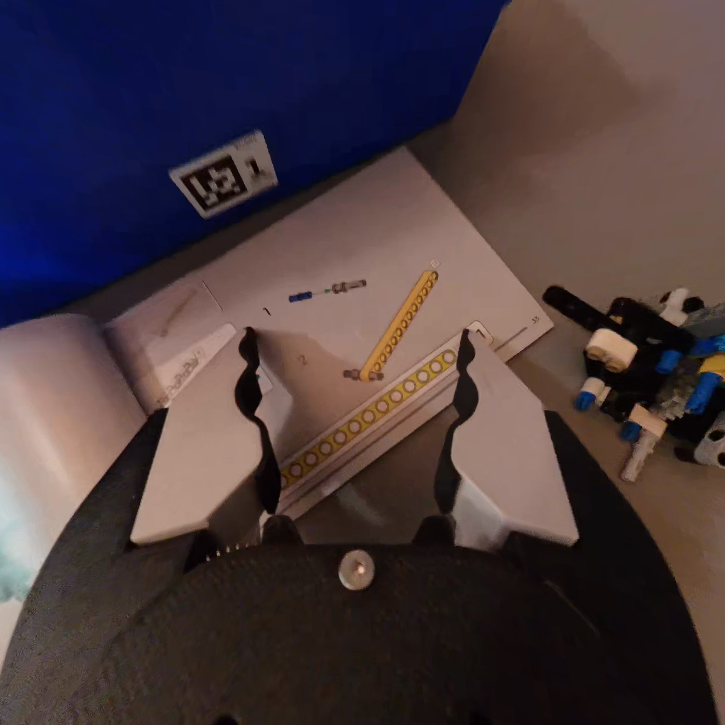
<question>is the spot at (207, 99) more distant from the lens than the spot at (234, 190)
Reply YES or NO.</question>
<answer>NO.</answer>
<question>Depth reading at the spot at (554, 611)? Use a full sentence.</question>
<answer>The camera is separated from the spot at (554, 611) by 4.6 cm.</answer>
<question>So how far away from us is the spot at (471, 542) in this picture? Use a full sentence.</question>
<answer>The z-distance from the camera to the spot at (471, 542) is 7.1 cm.</answer>
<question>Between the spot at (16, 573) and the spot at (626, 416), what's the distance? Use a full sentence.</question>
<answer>A straight line from the spot at (16, 573) to the spot at (626, 416) would be 24.4 cm long.</answer>
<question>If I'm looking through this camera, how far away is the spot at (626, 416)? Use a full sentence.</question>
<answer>From where the picture was taken, the spot at (626, 416) is about 13.0 cm away.</answer>
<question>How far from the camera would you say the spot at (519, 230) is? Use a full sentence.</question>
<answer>From where the picture was taken, the spot at (519, 230) is about 16.4 cm away.</answer>
